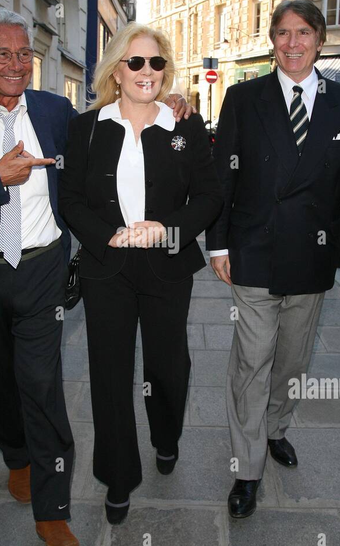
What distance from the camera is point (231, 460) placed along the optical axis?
132 inches

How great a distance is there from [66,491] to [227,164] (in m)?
1.67

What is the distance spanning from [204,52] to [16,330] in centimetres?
3833

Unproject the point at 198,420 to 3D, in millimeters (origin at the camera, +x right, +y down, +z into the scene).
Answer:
(173, 907, 4023)

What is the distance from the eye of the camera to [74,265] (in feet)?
9.59

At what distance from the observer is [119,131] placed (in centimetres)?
284

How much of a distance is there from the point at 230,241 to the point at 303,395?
1611mm

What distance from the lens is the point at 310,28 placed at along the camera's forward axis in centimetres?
297

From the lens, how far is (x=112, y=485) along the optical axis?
2.93 metres

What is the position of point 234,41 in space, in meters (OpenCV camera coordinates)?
(3.38, -12.11, 33.96)

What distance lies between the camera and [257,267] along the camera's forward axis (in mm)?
3092

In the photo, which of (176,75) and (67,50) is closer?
(176,75)

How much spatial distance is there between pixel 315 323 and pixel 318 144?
89 centimetres

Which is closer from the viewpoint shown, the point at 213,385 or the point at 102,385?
the point at 102,385

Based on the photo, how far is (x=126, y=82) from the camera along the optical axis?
2.80m

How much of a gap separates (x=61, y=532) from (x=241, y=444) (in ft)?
3.06

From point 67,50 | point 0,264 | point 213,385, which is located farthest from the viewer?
point 67,50

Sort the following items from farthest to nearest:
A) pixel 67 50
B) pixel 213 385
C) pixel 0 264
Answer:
pixel 67 50 → pixel 213 385 → pixel 0 264

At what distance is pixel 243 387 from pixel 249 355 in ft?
0.52

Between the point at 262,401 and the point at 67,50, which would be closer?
the point at 262,401

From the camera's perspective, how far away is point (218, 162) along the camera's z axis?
3.17 meters

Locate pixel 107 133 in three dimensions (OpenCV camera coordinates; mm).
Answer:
(-272, -612, 2843)

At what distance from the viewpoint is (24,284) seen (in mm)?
2722
